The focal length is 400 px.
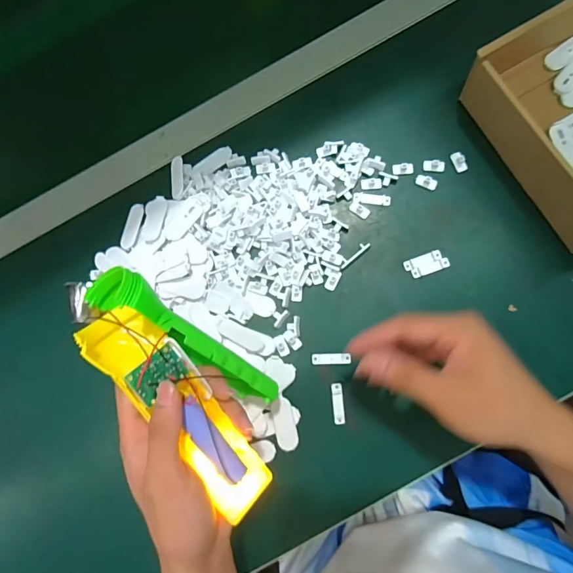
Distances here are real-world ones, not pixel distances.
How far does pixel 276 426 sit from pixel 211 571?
0.450ft

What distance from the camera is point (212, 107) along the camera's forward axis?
0.446 meters

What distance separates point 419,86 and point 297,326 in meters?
0.284

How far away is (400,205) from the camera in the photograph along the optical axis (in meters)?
0.404

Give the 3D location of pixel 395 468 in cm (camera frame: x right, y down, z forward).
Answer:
(10.1, 16.8, 37.0)

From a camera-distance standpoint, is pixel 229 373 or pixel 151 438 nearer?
pixel 151 438

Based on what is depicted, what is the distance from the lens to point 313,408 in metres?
0.385

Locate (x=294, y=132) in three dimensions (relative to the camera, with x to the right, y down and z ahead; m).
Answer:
(0.009, -0.162, 0.424)

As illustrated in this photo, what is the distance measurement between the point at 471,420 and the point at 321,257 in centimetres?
20.0

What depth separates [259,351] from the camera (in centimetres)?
39.4

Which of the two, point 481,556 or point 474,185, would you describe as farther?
point 474,185

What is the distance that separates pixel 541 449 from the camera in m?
0.264

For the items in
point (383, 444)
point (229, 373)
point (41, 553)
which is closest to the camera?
point (229, 373)

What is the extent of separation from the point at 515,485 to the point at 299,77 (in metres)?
0.480

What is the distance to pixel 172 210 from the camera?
415 millimetres

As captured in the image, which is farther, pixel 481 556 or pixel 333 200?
pixel 333 200

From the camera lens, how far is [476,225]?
1.293 ft

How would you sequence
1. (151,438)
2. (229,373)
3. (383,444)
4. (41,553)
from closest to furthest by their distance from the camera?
(151,438), (229,373), (383,444), (41,553)

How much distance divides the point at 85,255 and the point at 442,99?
408mm

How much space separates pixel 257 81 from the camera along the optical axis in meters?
0.441

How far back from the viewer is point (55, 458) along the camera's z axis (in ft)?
1.425

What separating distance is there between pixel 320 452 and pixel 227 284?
0.185 meters

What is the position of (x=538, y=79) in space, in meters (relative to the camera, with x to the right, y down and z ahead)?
(0.254, -0.208, 0.404)
